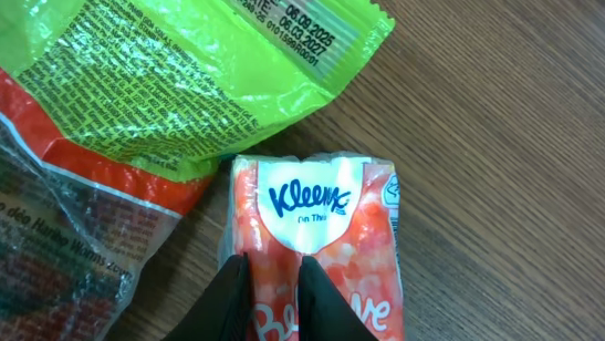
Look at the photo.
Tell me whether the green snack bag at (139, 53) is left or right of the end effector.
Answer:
left
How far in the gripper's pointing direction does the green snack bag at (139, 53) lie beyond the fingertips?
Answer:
roughly 1.0 inches
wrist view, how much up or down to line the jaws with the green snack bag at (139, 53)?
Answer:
up: 2.1 inches
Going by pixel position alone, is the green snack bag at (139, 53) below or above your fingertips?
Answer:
above
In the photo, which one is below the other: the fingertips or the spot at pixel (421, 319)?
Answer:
the spot at pixel (421, 319)
